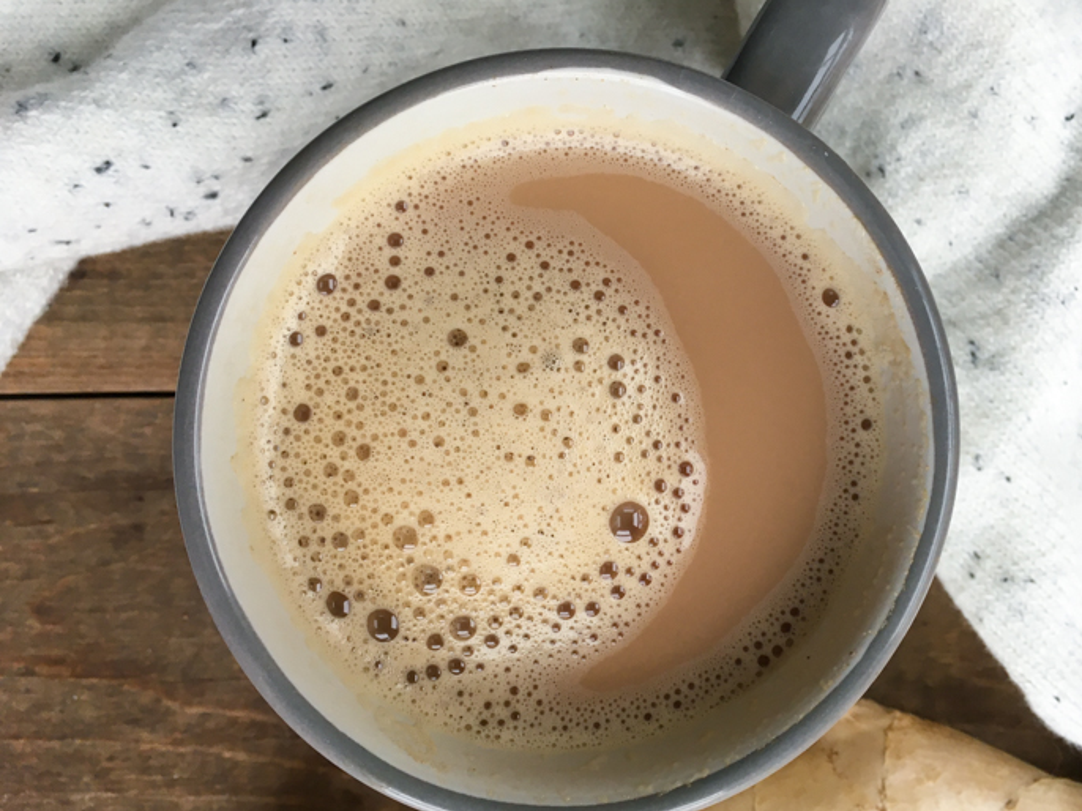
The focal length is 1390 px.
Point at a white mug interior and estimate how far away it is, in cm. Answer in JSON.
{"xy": [707, 731], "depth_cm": 17.2}
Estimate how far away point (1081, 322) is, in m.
0.197
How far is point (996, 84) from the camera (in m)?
0.190
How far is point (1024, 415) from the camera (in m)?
0.198
